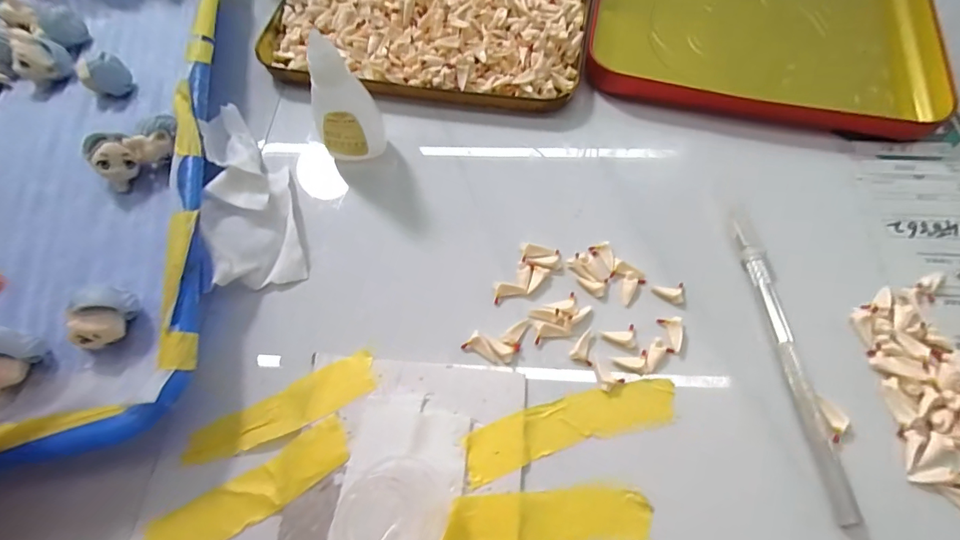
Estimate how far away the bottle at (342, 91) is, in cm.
21.4
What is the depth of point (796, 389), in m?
0.183
